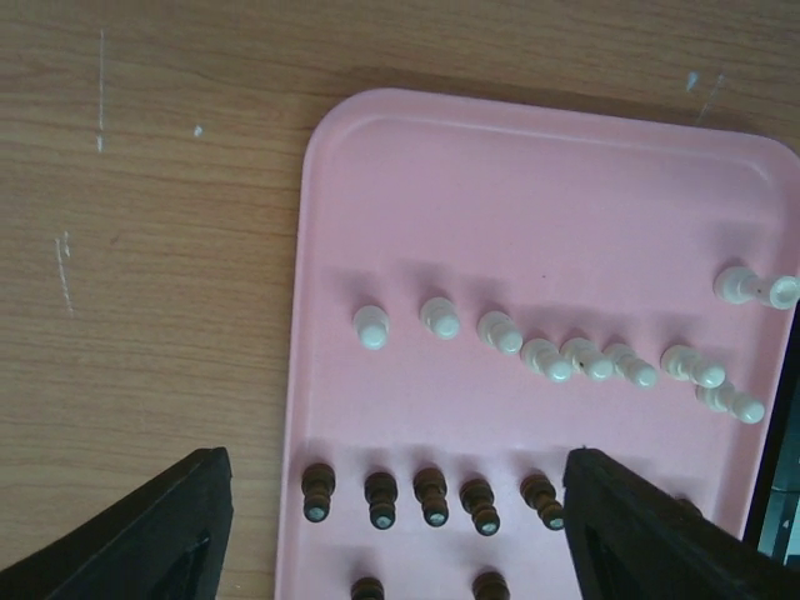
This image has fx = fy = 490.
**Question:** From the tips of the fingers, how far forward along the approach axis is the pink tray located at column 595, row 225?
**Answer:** Approx. 139mm.

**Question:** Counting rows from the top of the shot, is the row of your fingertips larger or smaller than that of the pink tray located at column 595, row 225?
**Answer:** Larger.

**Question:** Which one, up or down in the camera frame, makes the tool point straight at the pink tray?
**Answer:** Up.

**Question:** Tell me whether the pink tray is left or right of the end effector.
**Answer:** Right.

